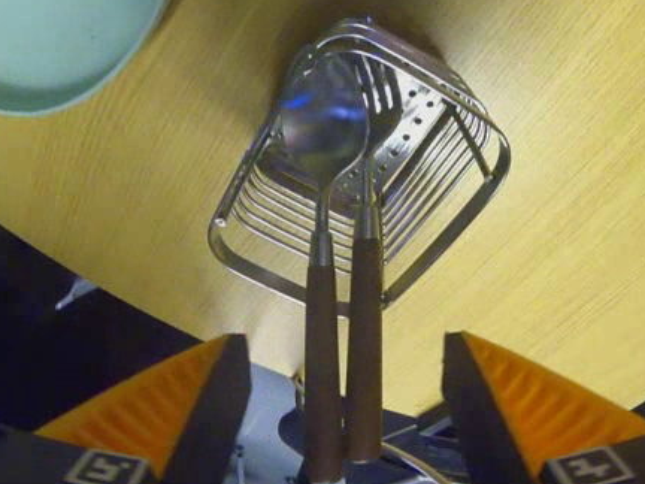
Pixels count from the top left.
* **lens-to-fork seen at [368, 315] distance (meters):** 0.151
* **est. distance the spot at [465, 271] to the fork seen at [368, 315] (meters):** 0.155
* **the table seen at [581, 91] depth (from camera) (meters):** 0.213
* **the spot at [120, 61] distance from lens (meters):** 0.212
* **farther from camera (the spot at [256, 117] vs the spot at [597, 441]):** spot at [256, 117]
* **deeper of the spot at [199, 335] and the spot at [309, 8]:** spot at [199, 335]
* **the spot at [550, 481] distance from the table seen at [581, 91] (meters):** 0.217
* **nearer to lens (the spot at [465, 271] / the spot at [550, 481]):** spot at [550, 481]
